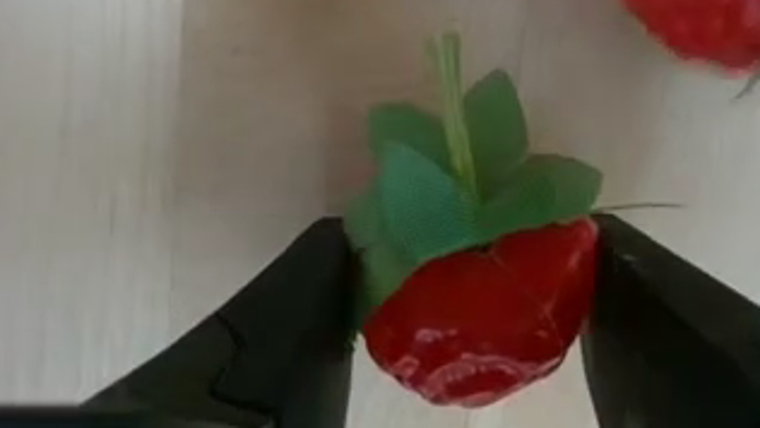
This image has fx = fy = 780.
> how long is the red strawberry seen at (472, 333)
1.0 in, roughly.
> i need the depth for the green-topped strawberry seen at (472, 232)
I'd say 3.3 in.
